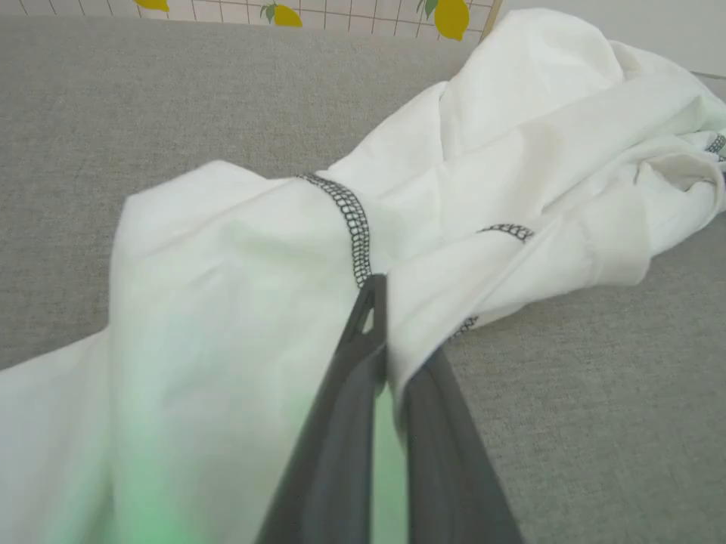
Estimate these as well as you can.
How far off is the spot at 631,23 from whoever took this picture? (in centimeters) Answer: 95.8
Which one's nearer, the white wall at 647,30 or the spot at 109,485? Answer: spot at 109,485
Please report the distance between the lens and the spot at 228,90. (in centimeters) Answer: 22.0
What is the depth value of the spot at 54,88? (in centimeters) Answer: 20.5
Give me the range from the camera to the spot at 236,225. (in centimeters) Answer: 12.1
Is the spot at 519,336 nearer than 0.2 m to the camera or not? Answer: Yes.
